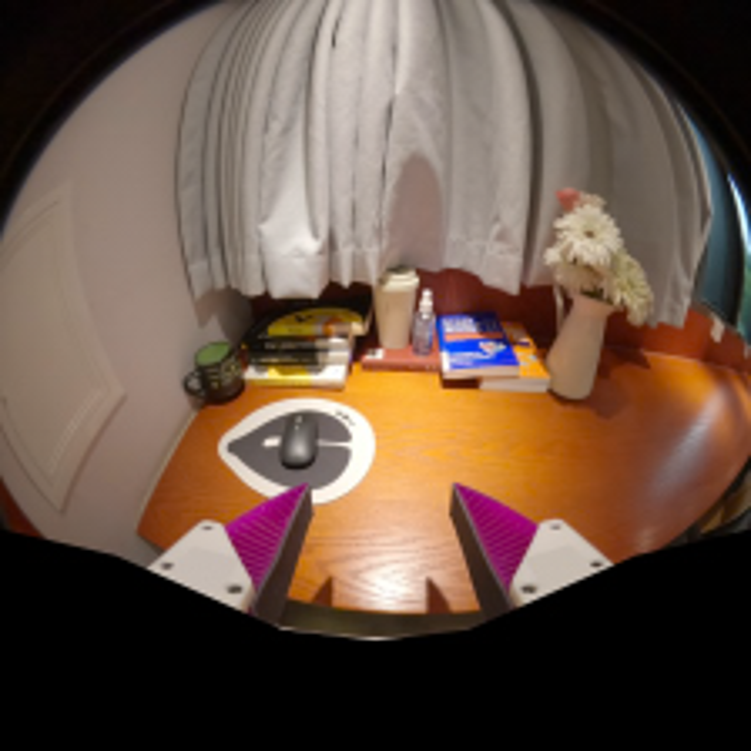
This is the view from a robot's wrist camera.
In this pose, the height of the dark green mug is 10 cm.
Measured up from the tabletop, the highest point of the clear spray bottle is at 15 cm.
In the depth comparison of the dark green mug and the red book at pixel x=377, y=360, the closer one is the dark green mug.
